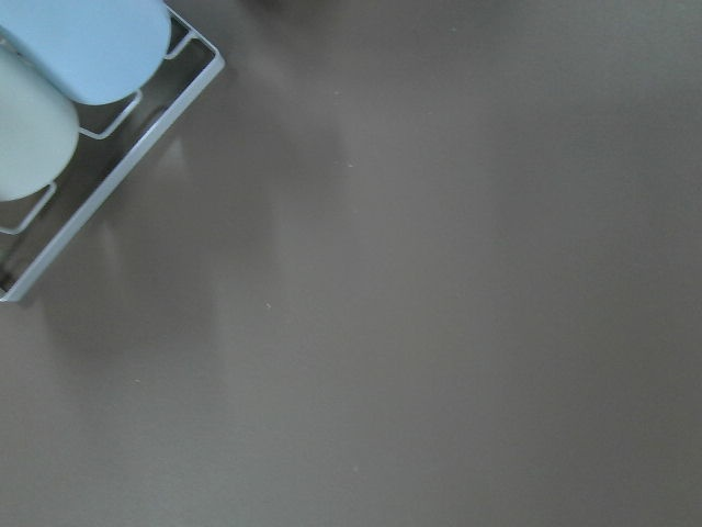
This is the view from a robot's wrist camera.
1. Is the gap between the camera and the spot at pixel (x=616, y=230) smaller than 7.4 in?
no
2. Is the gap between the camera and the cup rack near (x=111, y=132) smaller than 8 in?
no
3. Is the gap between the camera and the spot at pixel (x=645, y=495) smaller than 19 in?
yes
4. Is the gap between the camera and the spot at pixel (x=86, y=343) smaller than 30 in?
yes
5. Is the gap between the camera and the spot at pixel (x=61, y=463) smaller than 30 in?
yes
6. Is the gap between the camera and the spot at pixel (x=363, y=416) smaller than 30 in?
yes
